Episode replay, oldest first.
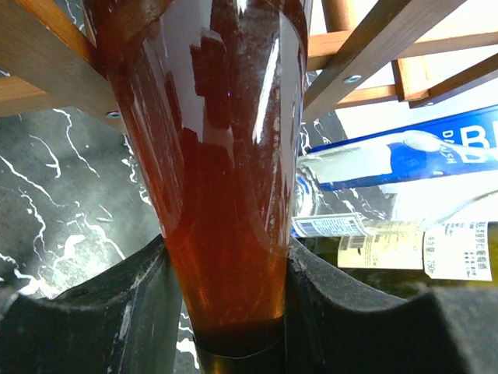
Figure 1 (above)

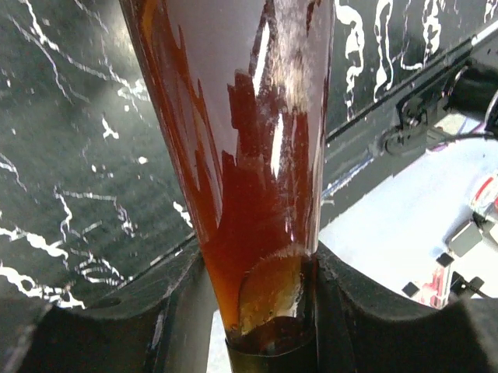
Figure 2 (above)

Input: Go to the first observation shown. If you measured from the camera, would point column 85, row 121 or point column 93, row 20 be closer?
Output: point column 93, row 20
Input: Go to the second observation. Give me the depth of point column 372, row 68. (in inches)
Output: approximately 13.1 inches
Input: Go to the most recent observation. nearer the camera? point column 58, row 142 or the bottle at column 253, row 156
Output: the bottle at column 253, row 156
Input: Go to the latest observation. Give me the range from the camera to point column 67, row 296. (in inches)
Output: approximately 11.6 inches
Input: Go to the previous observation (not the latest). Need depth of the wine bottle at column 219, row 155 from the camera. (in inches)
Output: approximately 3.3 inches
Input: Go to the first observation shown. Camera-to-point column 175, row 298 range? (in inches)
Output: approximately 4.8 inches
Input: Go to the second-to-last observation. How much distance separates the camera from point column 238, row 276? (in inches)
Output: approximately 3.7 inches
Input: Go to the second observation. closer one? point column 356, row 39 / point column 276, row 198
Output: point column 276, row 198
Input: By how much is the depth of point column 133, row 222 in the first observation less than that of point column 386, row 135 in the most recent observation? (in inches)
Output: 6.8 inches
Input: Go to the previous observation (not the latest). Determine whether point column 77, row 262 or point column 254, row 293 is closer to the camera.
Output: point column 254, row 293
